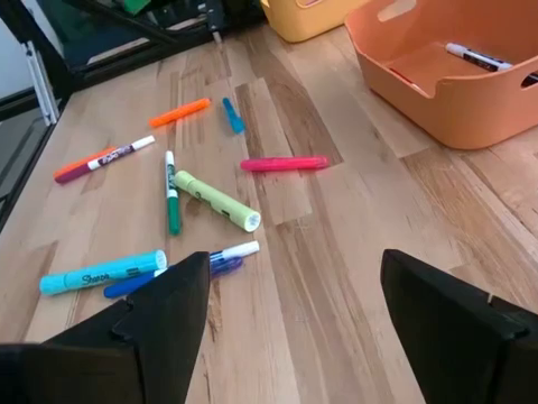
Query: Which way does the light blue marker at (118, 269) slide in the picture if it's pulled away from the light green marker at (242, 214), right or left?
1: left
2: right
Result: 1
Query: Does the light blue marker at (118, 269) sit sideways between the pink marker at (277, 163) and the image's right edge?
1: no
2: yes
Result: 1
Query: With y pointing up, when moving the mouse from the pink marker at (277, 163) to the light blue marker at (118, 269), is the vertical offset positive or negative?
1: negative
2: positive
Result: 1
